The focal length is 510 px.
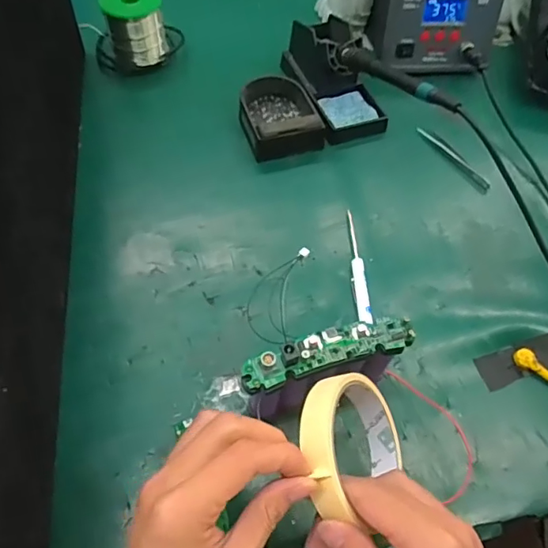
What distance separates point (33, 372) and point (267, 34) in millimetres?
661

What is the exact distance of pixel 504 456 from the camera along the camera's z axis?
383mm

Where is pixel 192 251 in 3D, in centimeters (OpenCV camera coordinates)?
(-7.6, -2.1, 47.1)

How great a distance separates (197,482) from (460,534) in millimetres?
135

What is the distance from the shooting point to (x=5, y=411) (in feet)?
0.890

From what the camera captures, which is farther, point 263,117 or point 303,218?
point 263,117

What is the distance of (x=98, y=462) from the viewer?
360mm

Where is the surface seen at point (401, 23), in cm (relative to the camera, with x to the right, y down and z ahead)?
(14.9, -29.3, 59.3)

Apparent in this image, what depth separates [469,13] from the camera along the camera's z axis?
59.4 cm

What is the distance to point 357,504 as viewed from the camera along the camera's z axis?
10.41 inches

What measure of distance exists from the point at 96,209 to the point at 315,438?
32.2 centimetres

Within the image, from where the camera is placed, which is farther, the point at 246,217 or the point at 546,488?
the point at 246,217

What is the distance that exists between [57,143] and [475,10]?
0.490 metres

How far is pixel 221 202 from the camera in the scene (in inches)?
19.99

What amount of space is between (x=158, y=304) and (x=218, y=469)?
0.223 metres

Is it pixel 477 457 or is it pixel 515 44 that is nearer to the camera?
pixel 477 457

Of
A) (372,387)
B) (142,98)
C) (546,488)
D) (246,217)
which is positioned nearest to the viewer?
(372,387)

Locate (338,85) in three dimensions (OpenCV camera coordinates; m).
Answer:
(0.077, -0.222, 0.599)

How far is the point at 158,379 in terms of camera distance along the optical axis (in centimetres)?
40.4

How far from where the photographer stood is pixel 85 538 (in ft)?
1.109

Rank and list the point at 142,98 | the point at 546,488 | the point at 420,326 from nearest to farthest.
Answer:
the point at 546,488
the point at 420,326
the point at 142,98

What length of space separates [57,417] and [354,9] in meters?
0.580

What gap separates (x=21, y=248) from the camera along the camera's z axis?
326mm
